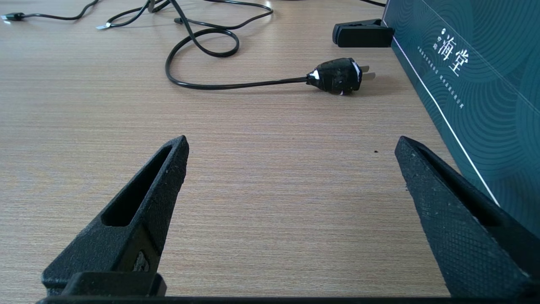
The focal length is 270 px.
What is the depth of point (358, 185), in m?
0.170
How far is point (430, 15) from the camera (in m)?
0.215
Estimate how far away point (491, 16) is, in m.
0.151
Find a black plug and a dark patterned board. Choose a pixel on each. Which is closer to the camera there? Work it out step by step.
Black plug: pixel (336, 75), depth ≈ 22.2 cm
Dark patterned board: pixel (465, 43), depth ≈ 17.2 cm
Comparison: 17.2 < 22.2
Closer to the camera: dark patterned board
